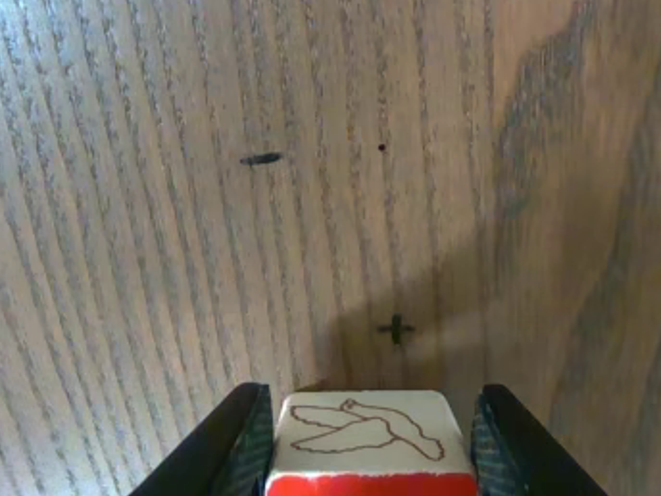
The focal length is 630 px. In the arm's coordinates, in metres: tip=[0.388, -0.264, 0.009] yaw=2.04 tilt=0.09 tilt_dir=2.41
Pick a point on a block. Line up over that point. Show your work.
Block: at (362, 475)
Going straight down, the gripper lands at: (359, 417)
Offset right in the picture ≈ 0.000 m
Offset up in the picture ≈ 0.001 m
Picture right, in the arm's axes = (cos(yaw), sin(yaw)) = (cos(2.04), sin(2.04)) = (-0.452, 0.892)
Picture up, in the arm's axes = (-sin(yaw), cos(yaw)) = (-0.892, -0.452)
Move = offset right × picture right + offset up × picture up = 0.000 × (-0.452, 0.892) + 0.001 × (-0.892, -0.452) = (-0.001, 0.000) m
Target = tip + move = (0.388, -0.264) + (-0.001, 0.000) = (0.387, -0.264) m
Distance to move = √((-0.001)² + 0.000²) = 0.001 m
Lined up before moving (within 0.02 m)? 0.001 < 0.02, so yes
